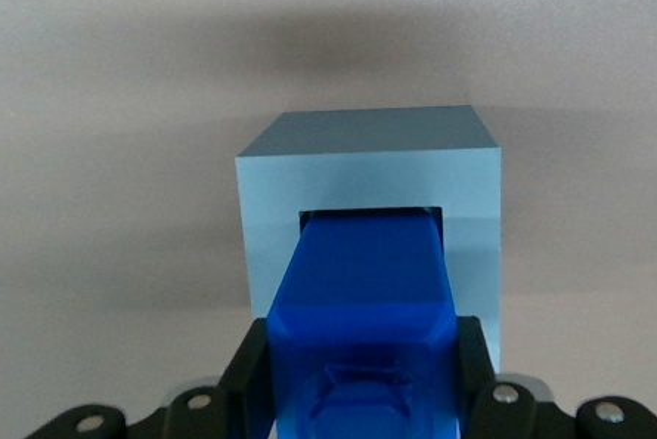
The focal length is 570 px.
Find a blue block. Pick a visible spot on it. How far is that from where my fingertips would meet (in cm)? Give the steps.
Where the fingertips would meet: at (370, 331), depth ≈ 15.5 cm
Blue block: at (365, 349), depth ≈ 13.3 cm
Ahead = object depth - fingertip depth = 13.3 - 15.5 = -2.2 cm
Right of the fingertips ≈ 0.0 cm
Down from the fingertips ≈ -0.3 cm
Distance = sqrt(ahead^2 + right^2 + down^2) = sqrt((-2.2)^2 + 0.0^2 + (-0.3)^2) = 2.2 cm
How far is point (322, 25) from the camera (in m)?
0.260
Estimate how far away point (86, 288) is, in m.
0.288
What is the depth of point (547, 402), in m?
0.110
